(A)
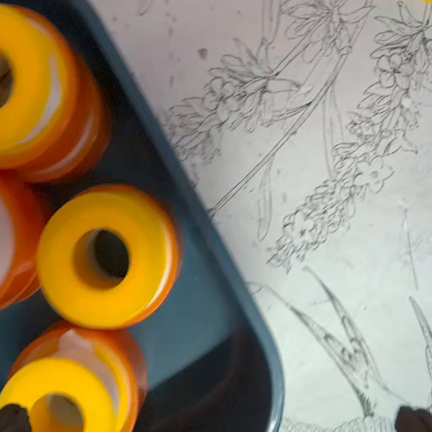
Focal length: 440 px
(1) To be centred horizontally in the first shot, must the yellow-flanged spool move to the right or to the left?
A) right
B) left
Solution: A)
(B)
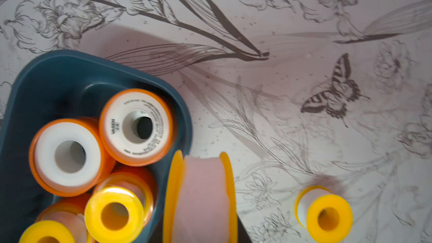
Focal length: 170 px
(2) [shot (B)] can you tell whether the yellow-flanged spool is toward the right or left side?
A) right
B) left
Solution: A)
